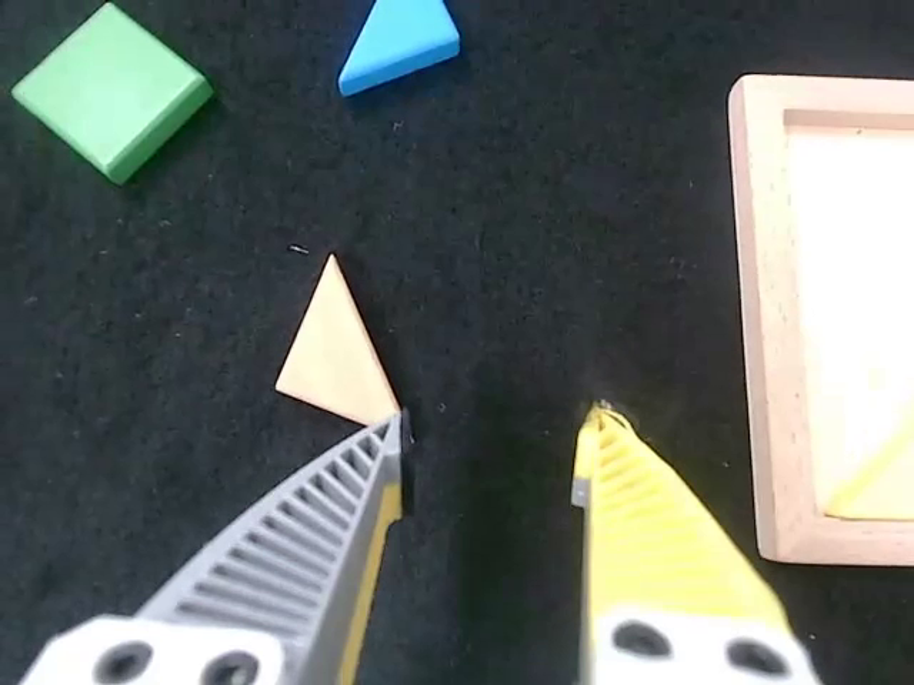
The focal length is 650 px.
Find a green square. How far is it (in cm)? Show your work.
Pixel: (112, 92)
Endpoints: (63, 41), (164, 142)
Size in the image = sqrt((164 - 63)^2 + (142 - 41)^2) = 143 px
Physical size ≈ 3.7 cm
Depth = focal length * physical size / size in the image = 650 * 3.7 / 143 = 16.8 cm
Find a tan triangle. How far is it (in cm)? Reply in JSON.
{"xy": [332, 371], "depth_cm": 15.0}
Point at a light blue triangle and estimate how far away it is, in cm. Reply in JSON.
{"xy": [407, 36], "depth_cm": 17.0}
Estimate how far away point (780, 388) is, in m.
0.15
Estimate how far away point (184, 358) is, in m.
0.16
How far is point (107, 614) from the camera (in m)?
0.14
